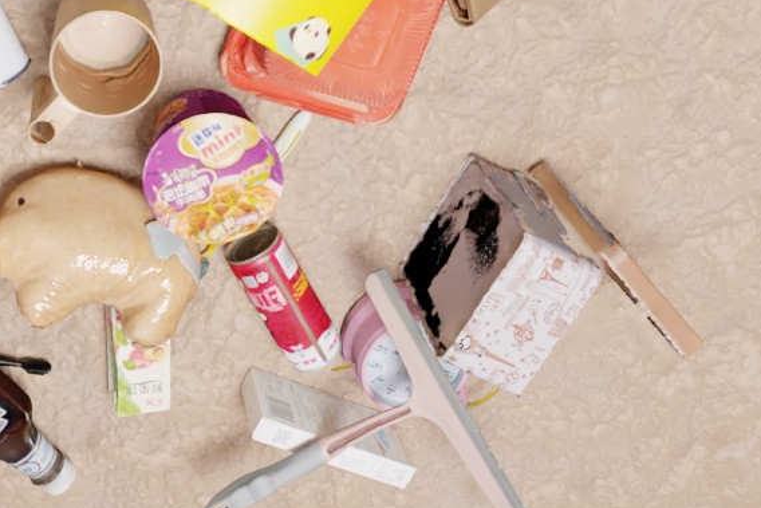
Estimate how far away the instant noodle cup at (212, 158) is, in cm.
99.9
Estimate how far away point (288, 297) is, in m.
1.060
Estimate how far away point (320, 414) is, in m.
1.112
